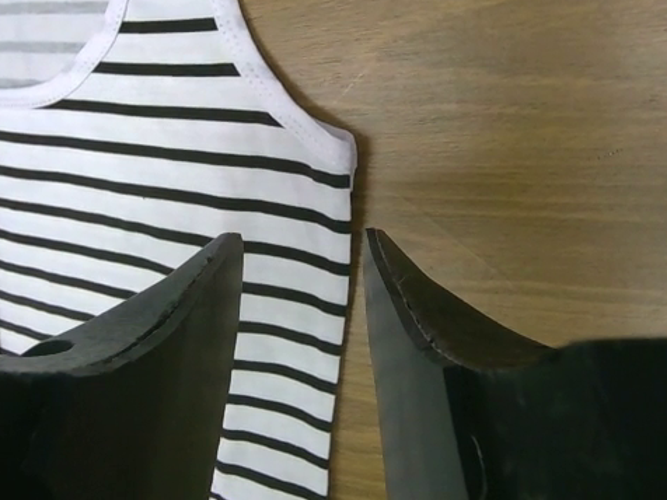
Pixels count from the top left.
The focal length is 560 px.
Query: In the camera image, the black strip at pixel (238, 436) is present on which side of the neckline at pixel (35, 95): left or right?
Result: right
Query: Camera's-eye view: which sideways move, left or right, would risk hitting the neckline at pixel (35, 95)?
Result: left
